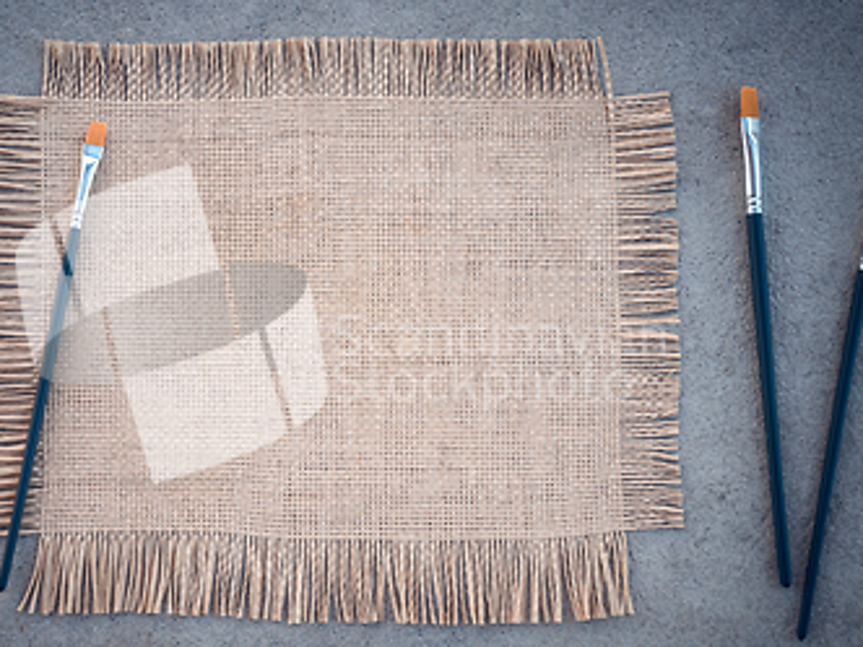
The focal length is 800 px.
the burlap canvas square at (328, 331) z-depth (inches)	12.4
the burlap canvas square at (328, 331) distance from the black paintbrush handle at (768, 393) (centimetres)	17.3
